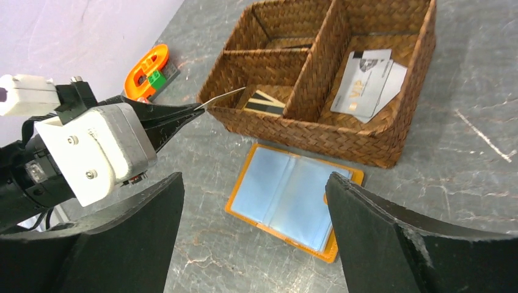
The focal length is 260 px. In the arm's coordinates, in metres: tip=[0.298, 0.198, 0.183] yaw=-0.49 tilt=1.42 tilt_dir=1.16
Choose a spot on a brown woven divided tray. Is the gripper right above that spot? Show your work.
Brown woven divided tray: at (295, 36)
Where the gripper would land: (333, 233)
Gap right in the picture ≈ -0.014 m
Gap up in the picture ≈ 0.312 m
Picture right, in the arm's axes = (cos(yaw), sin(yaw)) = (cos(-0.49), sin(-0.49)) = (0.882, -0.471)
Picture up, in the arm's axes = (-sin(yaw), cos(yaw)) = (0.471, 0.882)
Move = gap right × picture right + gap up × picture up = -0.014 × (0.882, -0.471) + 0.312 × (0.471, 0.882) = (0.135, 0.282) m
Target = tip + move = (0.298, 0.198) + (0.135, 0.282) = (0.433, 0.480) m
Length of the move = √(0.135² + 0.282²) = 0.313 m
Lined up (within 0.02 m)? 0.313 ≥ 0.02, so no
